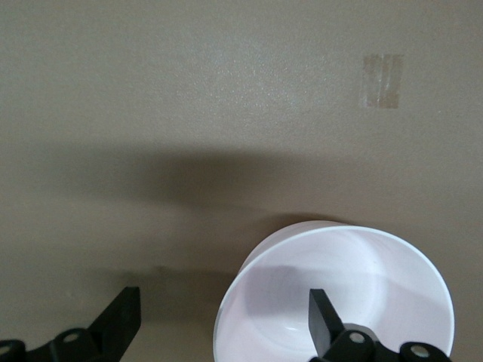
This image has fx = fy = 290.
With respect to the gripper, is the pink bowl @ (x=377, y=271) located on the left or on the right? right
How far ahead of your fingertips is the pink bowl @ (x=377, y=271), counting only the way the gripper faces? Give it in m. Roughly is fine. 0.02
